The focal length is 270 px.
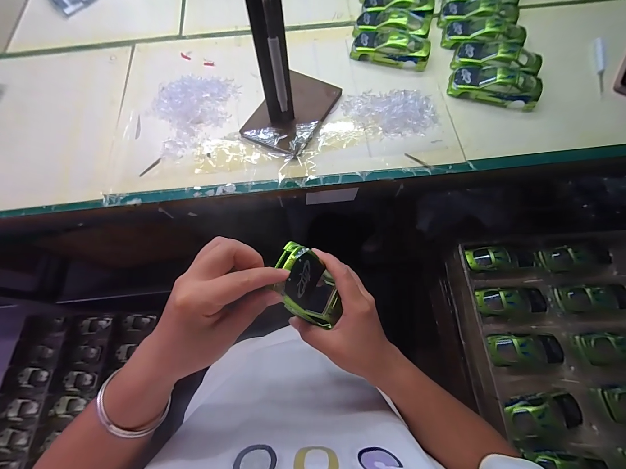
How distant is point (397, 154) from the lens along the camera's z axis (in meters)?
0.390

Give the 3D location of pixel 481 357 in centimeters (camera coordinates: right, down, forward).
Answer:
(27.3, 20.0, 43.3)

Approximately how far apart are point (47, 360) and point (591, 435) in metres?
1.347

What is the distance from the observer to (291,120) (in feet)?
1.318

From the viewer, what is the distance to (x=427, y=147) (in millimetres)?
393

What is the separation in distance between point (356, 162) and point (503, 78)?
25.3 cm

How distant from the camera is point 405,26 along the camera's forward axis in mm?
450

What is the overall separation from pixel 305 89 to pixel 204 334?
1.276 ft

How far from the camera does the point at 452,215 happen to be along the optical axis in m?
0.827

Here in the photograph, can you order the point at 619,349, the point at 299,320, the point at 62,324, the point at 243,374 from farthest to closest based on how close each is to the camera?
the point at 62,324, the point at 619,349, the point at 243,374, the point at 299,320

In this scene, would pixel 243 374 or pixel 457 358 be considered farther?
pixel 457 358

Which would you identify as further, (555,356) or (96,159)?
(555,356)

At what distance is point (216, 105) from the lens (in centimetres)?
42.7

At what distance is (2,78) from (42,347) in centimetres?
84.1

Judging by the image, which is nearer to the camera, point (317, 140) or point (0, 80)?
point (317, 140)

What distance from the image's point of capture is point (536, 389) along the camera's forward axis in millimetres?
429

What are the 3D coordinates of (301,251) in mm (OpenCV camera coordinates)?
(-10, 15, 233)

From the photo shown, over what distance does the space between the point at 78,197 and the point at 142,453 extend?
33.1cm

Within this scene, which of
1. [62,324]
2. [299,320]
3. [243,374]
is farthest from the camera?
[62,324]

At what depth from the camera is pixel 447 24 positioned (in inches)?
18.48

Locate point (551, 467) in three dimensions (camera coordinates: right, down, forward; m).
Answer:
(0.344, 0.335, 0.384)

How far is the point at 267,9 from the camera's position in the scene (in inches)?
9.23

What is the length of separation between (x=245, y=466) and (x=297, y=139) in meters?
0.375
